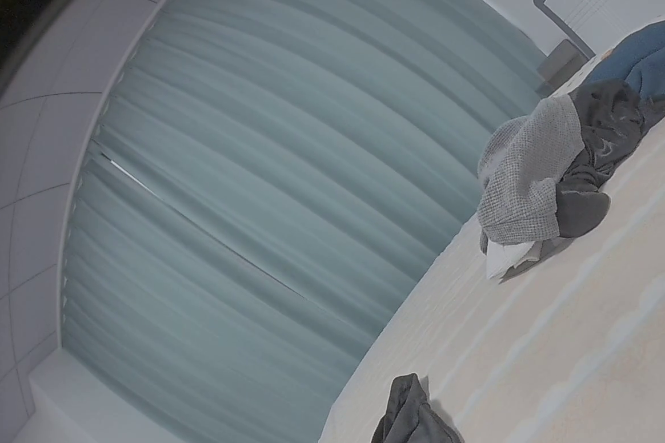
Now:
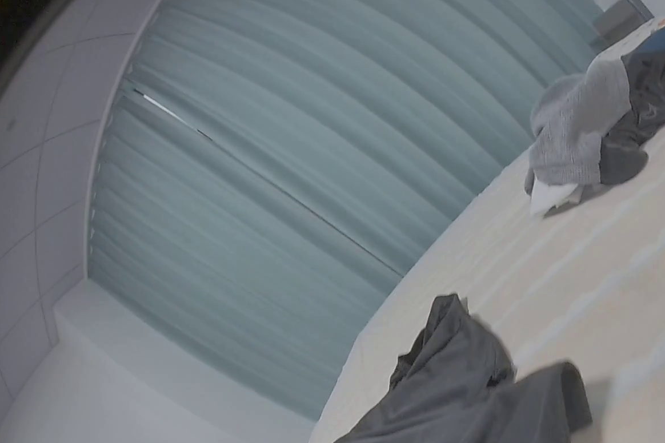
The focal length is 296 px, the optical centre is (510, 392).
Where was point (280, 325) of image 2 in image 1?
[254, 399]
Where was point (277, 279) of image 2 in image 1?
[248, 352]
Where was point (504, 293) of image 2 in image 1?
[465, 376]
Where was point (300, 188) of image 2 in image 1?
[264, 258]
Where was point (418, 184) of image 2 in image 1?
[380, 247]
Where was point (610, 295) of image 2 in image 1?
[588, 388]
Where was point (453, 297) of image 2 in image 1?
[412, 378]
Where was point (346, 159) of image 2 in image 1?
[307, 227]
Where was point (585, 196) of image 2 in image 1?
[544, 252]
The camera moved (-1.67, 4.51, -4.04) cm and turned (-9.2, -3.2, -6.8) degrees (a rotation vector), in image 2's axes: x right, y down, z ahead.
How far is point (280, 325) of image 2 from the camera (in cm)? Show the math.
Same point in image 1: (254, 399)
Lens distortion: too large to triangulate
Depth ≈ 169.6 cm
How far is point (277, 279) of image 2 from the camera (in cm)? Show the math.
Same point in image 1: (248, 352)
Lens distortion: too large to triangulate
Depth ≈ 147.4 cm
